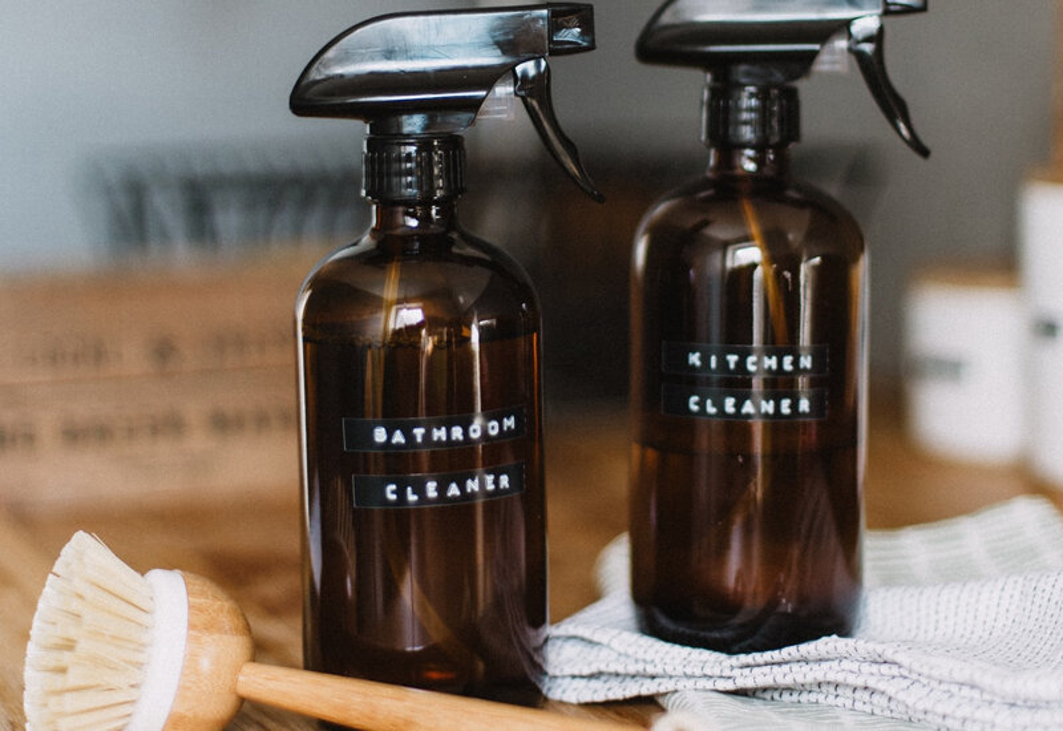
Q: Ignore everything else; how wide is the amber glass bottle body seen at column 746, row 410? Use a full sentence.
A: The estimated width of the amber glass bottle body seen at column 746, row 410 is 0.074 m.
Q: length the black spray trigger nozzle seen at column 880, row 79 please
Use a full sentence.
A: The length of the black spray trigger nozzle seen at column 880, row 79 is about 0.049 m.
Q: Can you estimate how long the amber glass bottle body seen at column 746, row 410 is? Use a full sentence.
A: The span of the amber glass bottle body seen at column 746, row 410 along its longest direction is 0.161 m.
